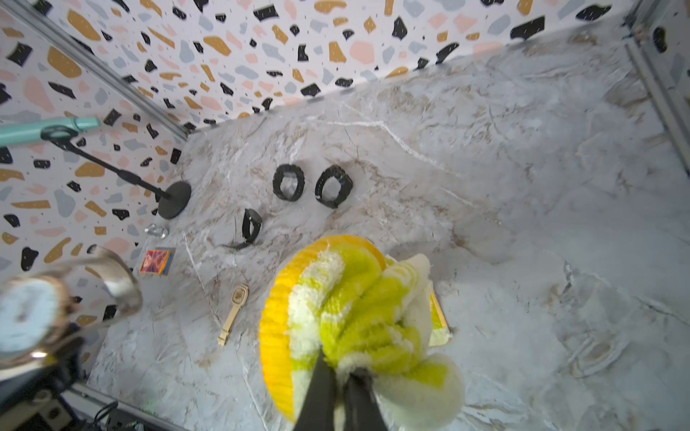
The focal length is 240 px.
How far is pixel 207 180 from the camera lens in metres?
0.708

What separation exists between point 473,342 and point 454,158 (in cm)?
28.3

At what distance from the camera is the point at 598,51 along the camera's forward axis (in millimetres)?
417

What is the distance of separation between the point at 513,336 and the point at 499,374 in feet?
0.156

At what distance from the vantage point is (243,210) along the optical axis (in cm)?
60.2

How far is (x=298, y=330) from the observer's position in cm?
8.9

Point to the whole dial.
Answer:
[26, 317]

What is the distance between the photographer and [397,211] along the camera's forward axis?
44.5 centimetres

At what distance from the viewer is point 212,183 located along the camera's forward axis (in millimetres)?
692

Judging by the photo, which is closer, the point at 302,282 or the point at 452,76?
the point at 302,282

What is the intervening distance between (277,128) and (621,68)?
2.276ft

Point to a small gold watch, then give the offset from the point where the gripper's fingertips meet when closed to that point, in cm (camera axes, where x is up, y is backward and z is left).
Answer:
(235,309), offset (-13.0, -39.4, 21.1)

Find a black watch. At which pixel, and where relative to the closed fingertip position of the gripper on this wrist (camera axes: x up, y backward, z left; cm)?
[287, 183], offset (11.9, -48.4, 12.6)

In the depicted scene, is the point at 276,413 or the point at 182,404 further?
the point at 182,404

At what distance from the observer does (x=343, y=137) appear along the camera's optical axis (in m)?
0.568

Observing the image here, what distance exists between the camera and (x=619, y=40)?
41.1 centimetres

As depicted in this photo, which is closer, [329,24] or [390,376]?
[390,376]

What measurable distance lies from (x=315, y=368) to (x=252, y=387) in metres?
0.440

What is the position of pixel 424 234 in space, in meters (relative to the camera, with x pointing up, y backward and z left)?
(-0.032, -0.410, -0.144)

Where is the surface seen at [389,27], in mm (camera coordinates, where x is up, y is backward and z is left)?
(373, -519, -106)
